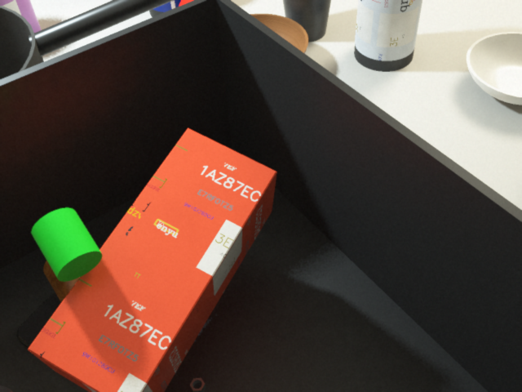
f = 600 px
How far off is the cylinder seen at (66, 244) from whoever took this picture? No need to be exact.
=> around 0.36 m
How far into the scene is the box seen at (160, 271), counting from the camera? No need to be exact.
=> around 0.38 m
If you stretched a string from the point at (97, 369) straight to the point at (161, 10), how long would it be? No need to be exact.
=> around 0.53 m
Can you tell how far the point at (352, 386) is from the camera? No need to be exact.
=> around 0.44 m
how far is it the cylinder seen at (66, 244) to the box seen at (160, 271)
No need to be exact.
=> around 0.06 m
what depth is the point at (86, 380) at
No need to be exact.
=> around 0.35 m
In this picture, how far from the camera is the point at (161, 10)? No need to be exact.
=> around 0.77 m
